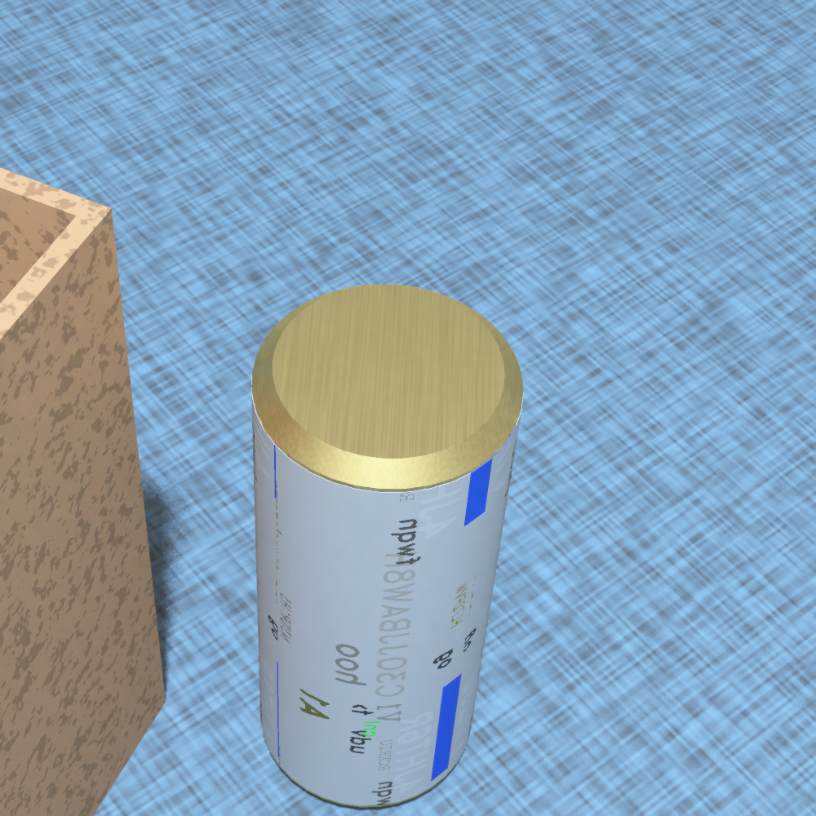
Please estimate how far the spot at pixel 418,276 lies from the can located at 378,534. (in inches) Just the number. -> 8.6
Is the can located at 378,534 less than 20 inches from the camera? Return a boolean. -> true
The spot at pixel 149,565 — depth? (in inches) Just the number. -> 15.2
What distance separates the spot at pixel 149,565 from the spot at pixel 17,774? (in inches) Just the number. -> 2.2
At what distance from the camera does the spot at pixel 298,300 appear? (in inches) Just the number. -> 20.6
